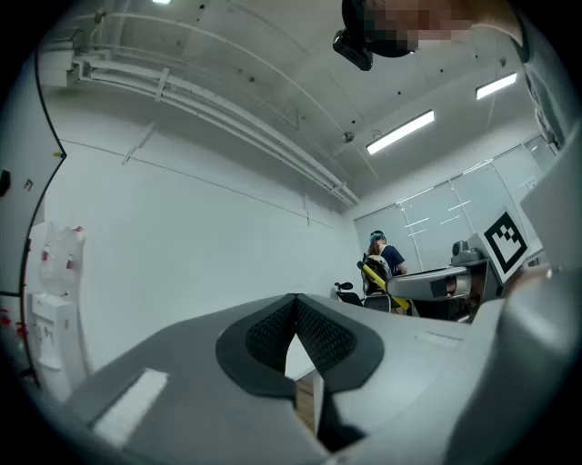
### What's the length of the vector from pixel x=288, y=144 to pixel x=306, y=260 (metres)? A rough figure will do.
1.50 metres.

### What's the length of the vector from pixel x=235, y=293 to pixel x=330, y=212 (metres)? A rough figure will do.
2.35 metres.

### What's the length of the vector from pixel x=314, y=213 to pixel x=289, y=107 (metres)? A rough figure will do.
1.89 metres.

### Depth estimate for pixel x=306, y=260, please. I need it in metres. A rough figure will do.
1.85 metres.

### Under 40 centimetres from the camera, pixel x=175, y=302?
No.

